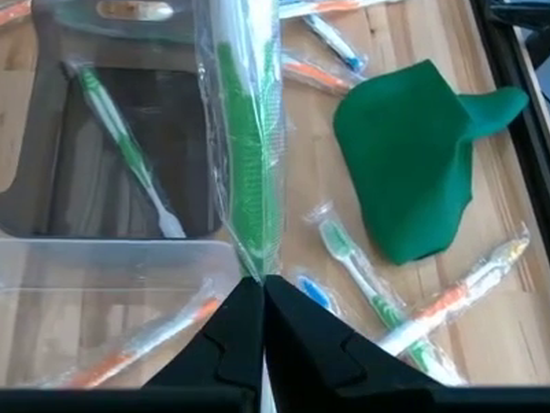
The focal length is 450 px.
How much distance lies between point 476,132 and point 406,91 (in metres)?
0.071

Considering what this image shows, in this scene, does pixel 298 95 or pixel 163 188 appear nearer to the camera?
pixel 163 188

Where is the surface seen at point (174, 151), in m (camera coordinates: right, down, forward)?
(-0.081, -0.044, 0.351)

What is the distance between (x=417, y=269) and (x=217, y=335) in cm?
30.9

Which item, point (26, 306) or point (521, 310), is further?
point (521, 310)

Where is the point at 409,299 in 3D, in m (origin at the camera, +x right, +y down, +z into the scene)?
(0.099, 0.070, 0.344)

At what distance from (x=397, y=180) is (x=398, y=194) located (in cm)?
1.2

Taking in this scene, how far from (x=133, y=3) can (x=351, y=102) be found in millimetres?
196

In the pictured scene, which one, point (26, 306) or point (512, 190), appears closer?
point (26, 306)

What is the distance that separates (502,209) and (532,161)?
2.08 inches

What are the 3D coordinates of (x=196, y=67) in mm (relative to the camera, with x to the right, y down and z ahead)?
(-69, -121, 384)

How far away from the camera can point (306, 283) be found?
0.319 m

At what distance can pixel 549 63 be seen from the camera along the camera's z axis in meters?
1.769

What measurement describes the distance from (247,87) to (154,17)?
0.291m

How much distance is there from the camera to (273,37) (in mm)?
111

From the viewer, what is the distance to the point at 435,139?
0.347 meters

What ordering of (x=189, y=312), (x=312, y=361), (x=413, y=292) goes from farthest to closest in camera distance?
(x=413, y=292), (x=189, y=312), (x=312, y=361)

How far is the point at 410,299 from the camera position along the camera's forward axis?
0.344 meters

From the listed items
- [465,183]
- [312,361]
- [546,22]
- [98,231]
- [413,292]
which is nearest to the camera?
[312,361]

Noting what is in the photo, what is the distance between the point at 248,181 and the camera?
0.109 metres

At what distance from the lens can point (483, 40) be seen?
1.531ft

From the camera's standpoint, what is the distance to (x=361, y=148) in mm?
378

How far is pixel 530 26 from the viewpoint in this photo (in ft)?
1.489
